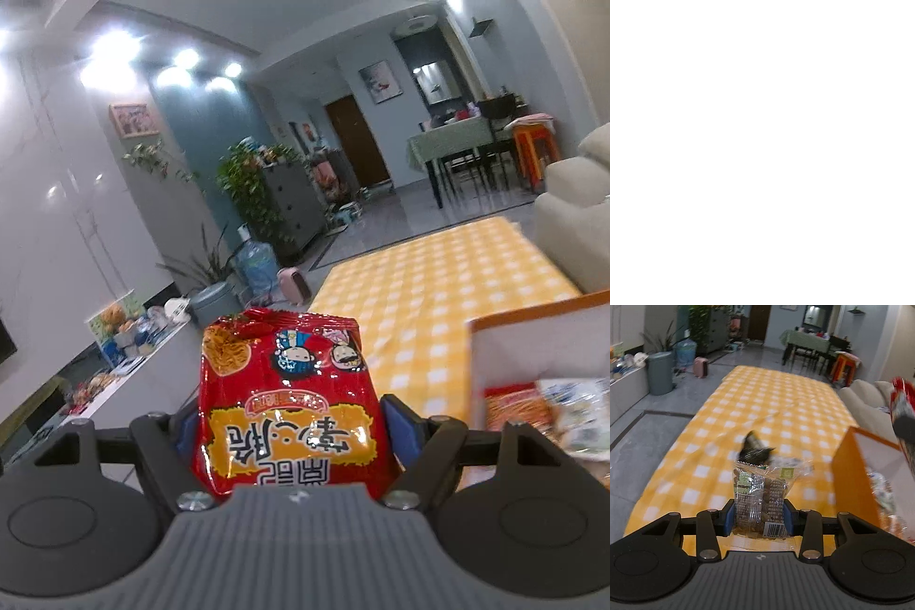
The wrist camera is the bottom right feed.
[request] Could you check if the dining table at (806, 345) is closer to the camera than 1 m? (yes/no)
[reply] no
[request] Distance between the dining table at (806, 345) and the yellow checked table at (765, 405) please
Report lengths in m. Round it.
[reply] 2.92 m
[request] the depth at the surface at (819, 447), in m? Round it.
[reply] 0.46 m
[request] Find the depth of the black snack bag at (752, 449). Report lengths in m. Round it.
[reply] 0.37 m
[request] Is the yellow checked table at (765, 405) more in the foreground than the beige sofa at (867, 403)? (yes/no)
[reply] yes
[request] Depth to the orange box at (849, 474), please. Report lengths in m. Round it.
[reply] 0.30 m
